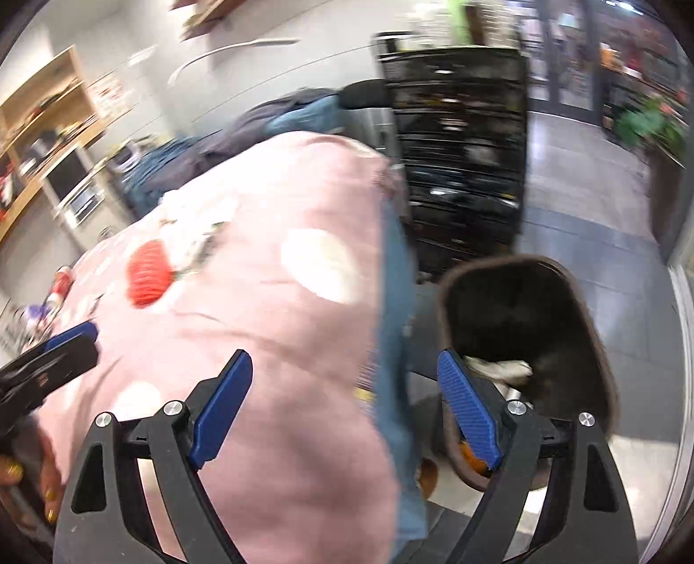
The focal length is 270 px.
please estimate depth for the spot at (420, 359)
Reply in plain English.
The scene depth at the spot at (420, 359) is 0.831 m.
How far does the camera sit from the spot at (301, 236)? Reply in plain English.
As far as I can tell, the spot at (301, 236) is 0.211 m from the camera.
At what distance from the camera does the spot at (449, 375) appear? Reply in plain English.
The spot at (449, 375) is at a depth of 0.099 m.
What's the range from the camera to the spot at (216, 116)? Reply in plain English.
From the viewpoint of this photo, the spot at (216, 116) is 1.693 m away.
